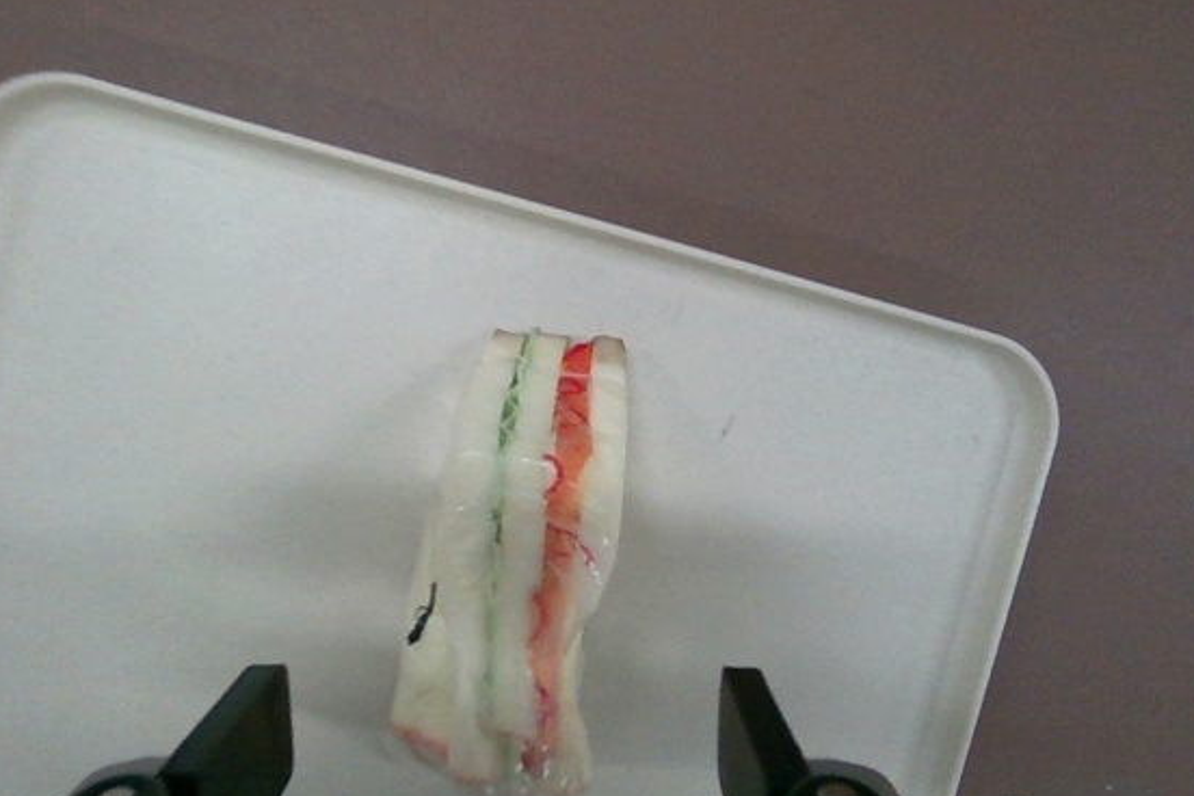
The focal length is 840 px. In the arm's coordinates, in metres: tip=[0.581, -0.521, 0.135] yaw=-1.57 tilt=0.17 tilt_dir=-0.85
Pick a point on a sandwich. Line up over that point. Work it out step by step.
Sandwich: at (522, 561)
Where the gripper would land: (499, 616)
Offset right in the picture ~ 0.006 m
Offset up in the picture ~ 0.014 m
Picture right, in the arm's axes = (cos(yaw), sin(yaw)) = (cos(-1.57), sin(-1.57)) = (0.001, -1.000)
Picture up, in the arm's axes = (-sin(yaw), cos(yaw)) = (1.000, 0.001)
Move = offset right * picture right + offset up * picture up = 0.006 * (0.001, -1.000) + 0.014 * (1.000, 0.001) = (0.014, -0.006) m
Target = tip + move = (0.581, -0.521) + (0.014, -0.006) = (0.595, -0.527) m
Distance to move = sqrt(0.014**2 + (-0.006)**2) = 0.015 m
Already lined up (within 0.02 m)? 0.015 < 0.02, so yes
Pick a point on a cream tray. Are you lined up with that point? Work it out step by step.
Cream tray: at (156, 386)
Where the gripper would land: (499, 616)
Offset right in the picture ~ -0.108 m
Offset up in the picture ~ 0.058 m
Picture right, in the arm's axes = (cos(yaw), sin(yaw)) = (cos(-1.57), sin(-1.57)) = (0.001, -1.000)
Picture up, in the arm's axes = (-sin(yaw), cos(yaw)) = (1.000, 0.001)
Move = offset right * picture right + offset up * picture up = -0.108 * (0.001, -1.000) + 0.058 * (1.000, 0.001) = (0.058, 0.108) m
Target = tip + move = (0.581, -0.521) + (0.058, 0.108) = (0.639, -0.413) m
Distance to move = sqrt(0.058**2 + 0.108**2) = 0.123 m
Lined up (within 0.02 m)? 0.123 >= 0.02, so no
